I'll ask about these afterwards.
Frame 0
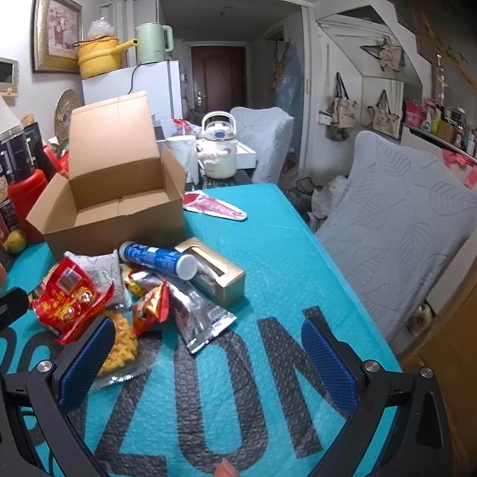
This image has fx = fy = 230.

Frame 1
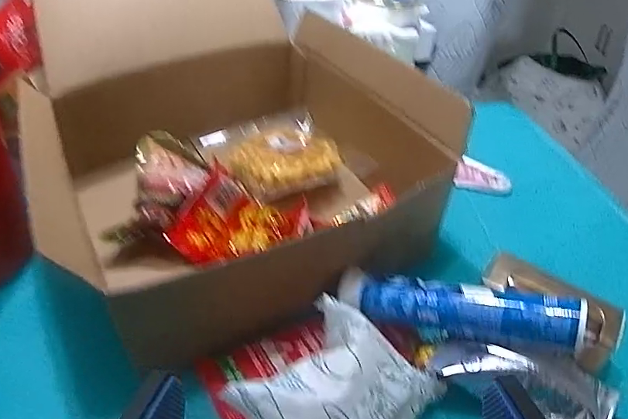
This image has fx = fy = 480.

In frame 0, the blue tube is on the left.
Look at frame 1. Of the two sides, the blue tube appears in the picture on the right.
